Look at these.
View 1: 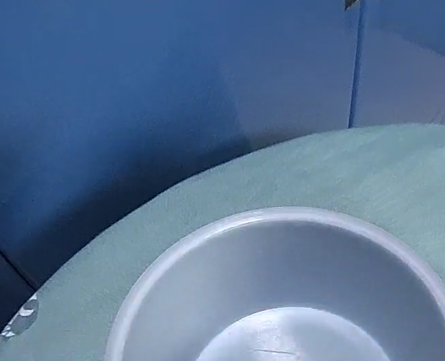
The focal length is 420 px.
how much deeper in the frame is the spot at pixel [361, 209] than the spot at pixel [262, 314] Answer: 80 mm
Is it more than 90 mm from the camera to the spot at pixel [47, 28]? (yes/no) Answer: yes
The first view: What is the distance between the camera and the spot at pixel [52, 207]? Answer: 251 mm
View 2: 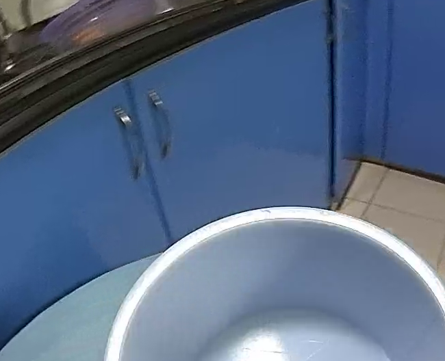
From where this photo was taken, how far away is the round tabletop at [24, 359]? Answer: 371 mm
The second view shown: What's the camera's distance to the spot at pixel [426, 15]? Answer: 1231 mm
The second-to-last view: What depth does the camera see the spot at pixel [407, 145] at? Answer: 233 mm
